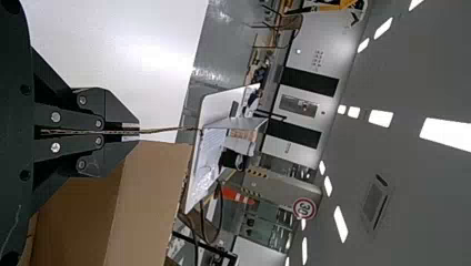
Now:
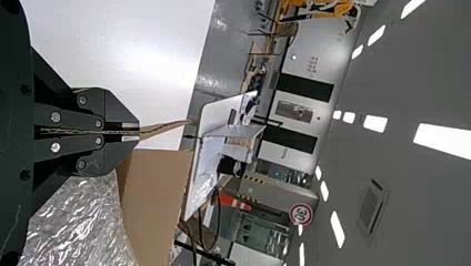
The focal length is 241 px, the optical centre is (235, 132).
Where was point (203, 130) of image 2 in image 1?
[204, 121]
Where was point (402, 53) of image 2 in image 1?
[410, 46]
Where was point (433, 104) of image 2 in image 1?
[441, 98]
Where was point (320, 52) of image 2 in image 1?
[325, 46]
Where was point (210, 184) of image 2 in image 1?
[211, 177]
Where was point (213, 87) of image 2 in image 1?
[216, 80]
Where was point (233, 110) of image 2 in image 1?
[235, 102]
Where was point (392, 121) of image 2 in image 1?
[398, 116]
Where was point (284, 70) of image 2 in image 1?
[289, 64]
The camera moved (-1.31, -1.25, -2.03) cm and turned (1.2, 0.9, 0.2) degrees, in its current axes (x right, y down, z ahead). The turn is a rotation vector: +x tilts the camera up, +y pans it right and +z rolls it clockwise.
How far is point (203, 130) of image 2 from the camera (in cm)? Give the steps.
In image 1: (204, 121)
Lens distortion: small
Without the rotation = (204, 121) rotated by (-1.2, -0.9, -0.2) degrees = (200, 126)
Disparity in y = 126 - 130 = -4 px, too small to triangulate
Depth ≈ 108.5 cm
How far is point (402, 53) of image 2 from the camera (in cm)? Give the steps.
In image 1: (410, 46)
Lens distortion: small
Without the rotation = (410, 46) rotated by (-1.2, -0.9, -0.2) degrees = (403, 52)
Disparity in x = 403 - 402 = 1 px, too small to triangulate
Depth ≈ 457.6 cm
